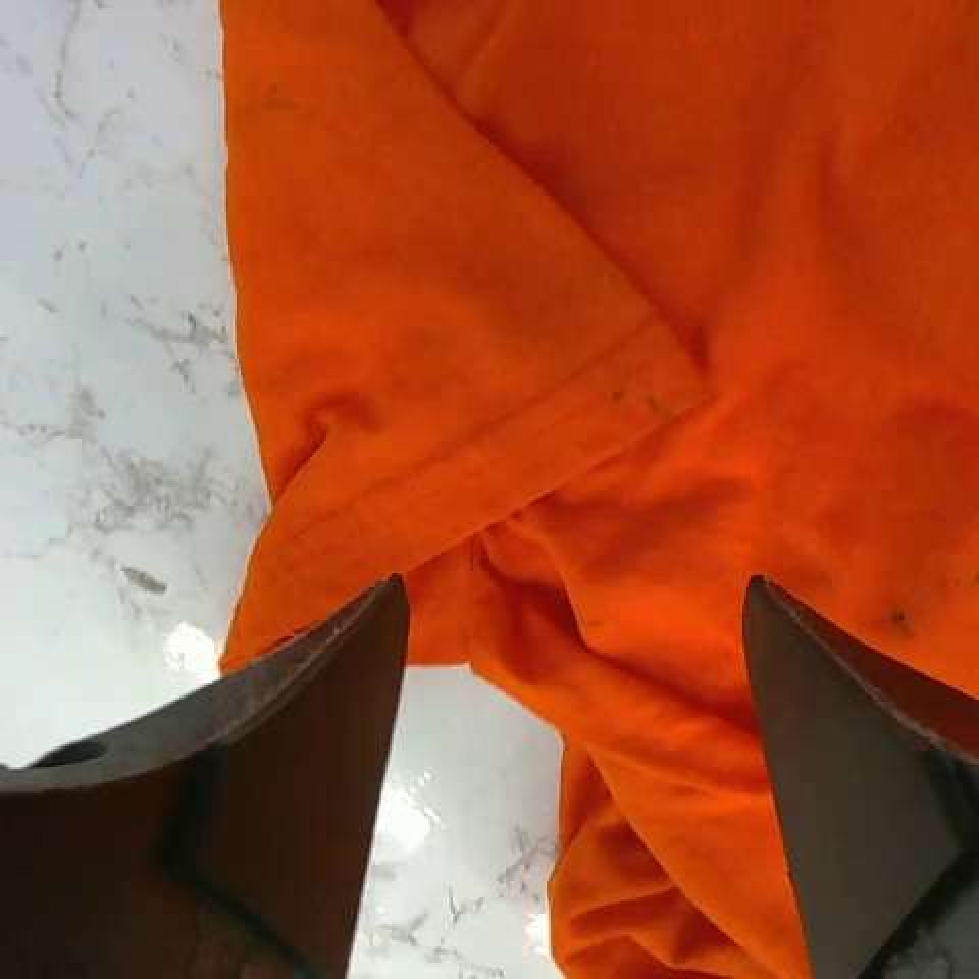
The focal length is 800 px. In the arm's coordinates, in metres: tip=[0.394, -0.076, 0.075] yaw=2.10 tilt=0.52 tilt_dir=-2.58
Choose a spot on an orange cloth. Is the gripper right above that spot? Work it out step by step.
Orange cloth: at (643, 304)
Where the gripper would land: (578, 516)
Offset right in the picture: about 0.014 m
Offset up in the picture: about 0.050 m
Picture right, in the arm's axes = (cos(yaw), sin(yaw)) = (cos(2.10), sin(2.10)) = (-0.505, 0.863)
Picture up, in the arm's axes = (-sin(yaw), cos(yaw)) = (-0.863, -0.505)
Move = offset right * picture right + offset up * picture up = 0.014 * (-0.505, 0.863) + 0.050 * (-0.863, -0.505) = (-0.050, -0.013) m
Goal = tip + move = (0.394, -0.076) + (-0.050, -0.013) = (0.344, -0.089) m
Length of the move = sqrt((-0.050)^2 + (-0.013)^2) = 0.052 m
Lined up (within 0.02 m)? 0.052 >= 0.02, so no
